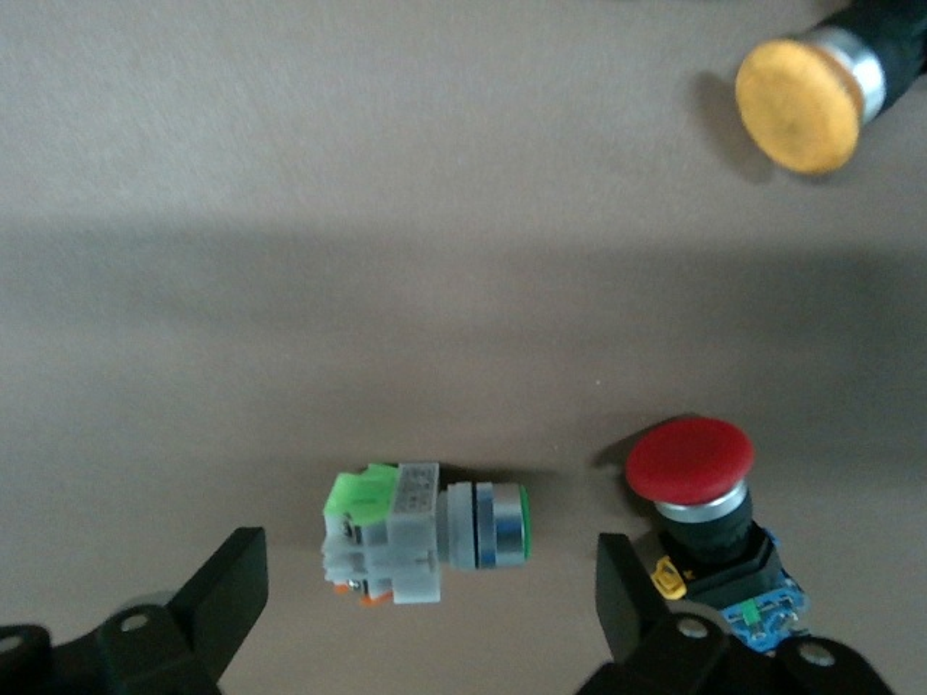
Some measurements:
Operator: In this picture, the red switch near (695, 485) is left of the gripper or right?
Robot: Right.
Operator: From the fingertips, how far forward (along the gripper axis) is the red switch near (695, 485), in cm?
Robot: About 0.6 centimetres.
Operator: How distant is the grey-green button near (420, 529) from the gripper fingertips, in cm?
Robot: About 1.1 centimetres.
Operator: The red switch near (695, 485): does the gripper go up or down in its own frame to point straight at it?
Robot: Up.
